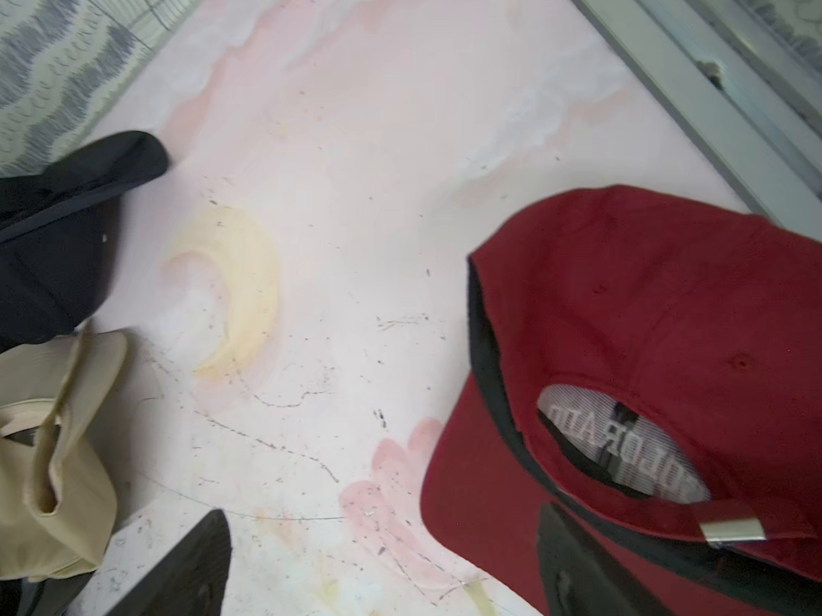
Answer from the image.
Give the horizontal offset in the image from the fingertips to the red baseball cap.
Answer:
15.7 centimetres right
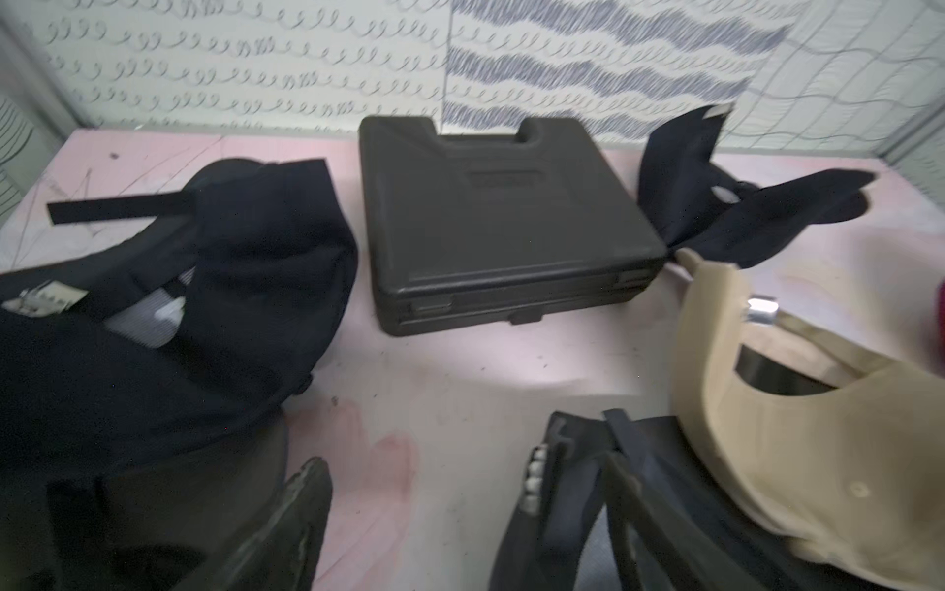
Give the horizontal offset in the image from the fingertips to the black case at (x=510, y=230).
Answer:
3.2 centimetres right
